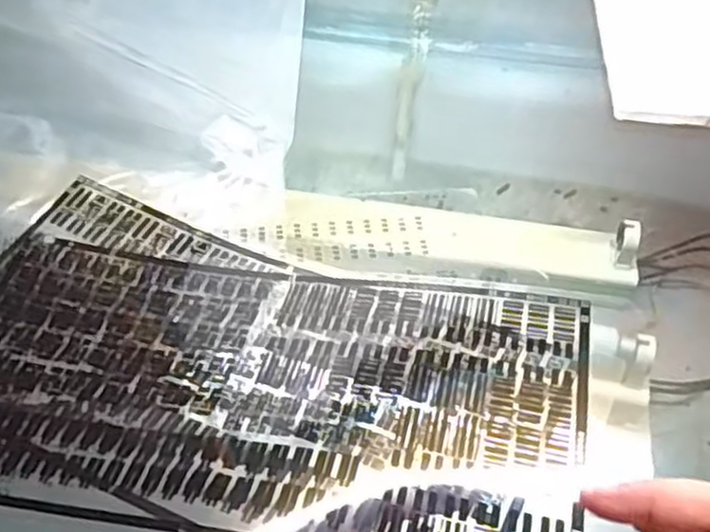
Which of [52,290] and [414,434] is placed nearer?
[414,434]

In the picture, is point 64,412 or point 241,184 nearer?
point 64,412

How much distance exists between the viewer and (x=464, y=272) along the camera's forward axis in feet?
1.29

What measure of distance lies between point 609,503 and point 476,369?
0.08 metres

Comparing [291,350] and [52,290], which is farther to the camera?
[52,290]

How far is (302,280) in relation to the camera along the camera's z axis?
36.9 cm

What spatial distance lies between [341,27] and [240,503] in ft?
1.97

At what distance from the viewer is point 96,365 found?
35.1 cm

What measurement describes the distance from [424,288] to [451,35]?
1.593 feet

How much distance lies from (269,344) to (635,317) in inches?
13.97

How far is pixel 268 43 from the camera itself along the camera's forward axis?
0.51 meters

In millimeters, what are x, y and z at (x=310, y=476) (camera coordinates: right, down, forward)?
(-17, 81, 287)

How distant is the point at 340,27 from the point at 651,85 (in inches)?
15.05

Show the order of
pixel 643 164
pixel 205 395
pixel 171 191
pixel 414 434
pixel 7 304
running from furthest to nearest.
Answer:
pixel 643 164, pixel 171 191, pixel 7 304, pixel 205 395, pixel 414 434

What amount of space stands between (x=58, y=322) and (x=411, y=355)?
17.9cm

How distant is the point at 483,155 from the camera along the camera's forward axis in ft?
2.74

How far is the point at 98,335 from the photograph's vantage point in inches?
14.30

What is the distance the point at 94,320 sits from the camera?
0.37 m

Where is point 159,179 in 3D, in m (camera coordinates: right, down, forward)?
(-0.114, -0.051, 0.429)

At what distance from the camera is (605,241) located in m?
0.57

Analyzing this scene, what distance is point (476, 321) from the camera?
33.6 centimetres

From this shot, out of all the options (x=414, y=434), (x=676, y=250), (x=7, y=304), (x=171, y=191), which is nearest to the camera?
(x=414, y=434)

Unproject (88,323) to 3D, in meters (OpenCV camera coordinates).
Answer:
(-0.133, 0.029, 0.368)
